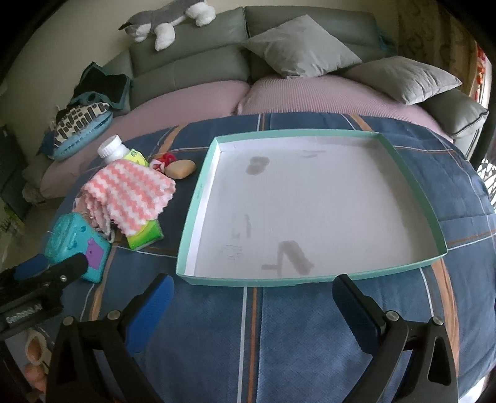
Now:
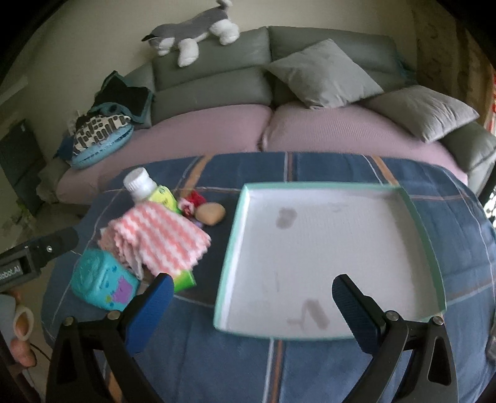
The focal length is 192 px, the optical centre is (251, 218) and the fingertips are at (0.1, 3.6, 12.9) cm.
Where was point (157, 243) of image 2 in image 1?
[123, 196]
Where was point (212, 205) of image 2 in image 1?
[183, 161]
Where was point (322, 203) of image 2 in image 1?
[296, 151]
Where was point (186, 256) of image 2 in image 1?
[151, 204]
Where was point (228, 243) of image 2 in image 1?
[195, 190]
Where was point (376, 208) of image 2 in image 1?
[355, 153]
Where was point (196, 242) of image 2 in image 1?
[160, 188]
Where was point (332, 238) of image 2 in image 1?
[308, 181]
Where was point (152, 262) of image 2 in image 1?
[118, 215]
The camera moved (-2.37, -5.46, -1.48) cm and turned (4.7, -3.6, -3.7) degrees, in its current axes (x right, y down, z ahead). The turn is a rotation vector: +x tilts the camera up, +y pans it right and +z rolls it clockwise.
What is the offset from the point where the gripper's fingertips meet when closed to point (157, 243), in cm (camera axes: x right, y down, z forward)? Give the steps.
Match in image 1: (123, 196)
Lens distortion: too large to triangulate
Depth ≈ 22.9 cm
Right of the camera ≈ -12.4 cm
Down from the camera ≈ 3.3 cm
Offset = (right, down, depth) - fingertips = (-12.4, 3.3, 22.9) - (0.1, 3.6, 12.9) = (-12.5, -0.3, 10.0) cm
Would closing now pinch that exact spot? no
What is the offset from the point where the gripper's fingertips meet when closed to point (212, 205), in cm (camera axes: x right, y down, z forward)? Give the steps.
Match in image 1: (183, 161)
Lens distortion: too large to triangulate
Depth ≈ 33.0 cm
Right of the camera = (x - centre x) · depth / focal length = (212 - 251) · 33.0 / 192 = -6.7 cm
Down from the camera = (y - centre y) · depth / focal length = (205 - 218) · 33.0 / 192 = -2.2 cm
Offset = (right, down, depth) - fingertips = (-6.7, -2.2, 33.0) - (0.1, 3.6, 12.9) = (-6.8, -5.8, 20.1) cm
Would closing now pinch that exact spot? no
